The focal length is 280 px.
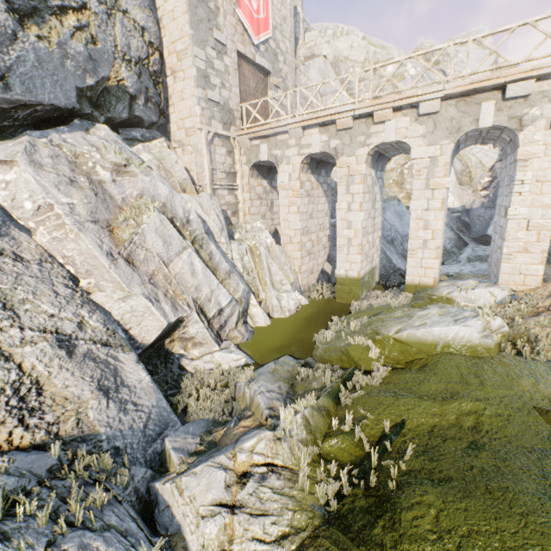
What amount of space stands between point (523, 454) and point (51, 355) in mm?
8418

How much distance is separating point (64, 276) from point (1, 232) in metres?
1.54

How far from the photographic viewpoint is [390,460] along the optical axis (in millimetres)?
4426

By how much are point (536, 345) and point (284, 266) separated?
9.07 meters

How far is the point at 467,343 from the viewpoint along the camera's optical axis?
6613mm

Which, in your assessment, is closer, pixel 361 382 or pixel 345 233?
pixel 361 382

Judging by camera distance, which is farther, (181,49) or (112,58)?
(181,49)

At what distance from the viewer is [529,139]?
337 inches

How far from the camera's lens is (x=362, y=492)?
161 inches

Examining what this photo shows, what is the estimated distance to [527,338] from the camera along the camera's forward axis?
6832mm

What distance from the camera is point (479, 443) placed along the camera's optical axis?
4.46m

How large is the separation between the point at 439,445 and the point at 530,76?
10459 mm

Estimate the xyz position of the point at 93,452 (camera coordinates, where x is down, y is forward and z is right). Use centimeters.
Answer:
(328, 511, -338)

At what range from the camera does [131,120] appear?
11070 millimetres

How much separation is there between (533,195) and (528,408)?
7.31m

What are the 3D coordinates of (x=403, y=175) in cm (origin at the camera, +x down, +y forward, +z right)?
(-851, 2338, 1085)

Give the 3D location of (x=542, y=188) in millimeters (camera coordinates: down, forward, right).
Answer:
(-2751, 8672, 8414)

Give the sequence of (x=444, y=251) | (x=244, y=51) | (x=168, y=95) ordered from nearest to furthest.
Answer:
(x=168, y=95), (x=244, y=51), (x=444, y=251)

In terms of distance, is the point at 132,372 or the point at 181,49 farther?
the point at 181,49

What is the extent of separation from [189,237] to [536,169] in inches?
448

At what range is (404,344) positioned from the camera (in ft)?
22.9

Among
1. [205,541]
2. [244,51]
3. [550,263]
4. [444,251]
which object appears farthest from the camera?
[444,251]

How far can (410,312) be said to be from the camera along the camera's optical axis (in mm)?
8320
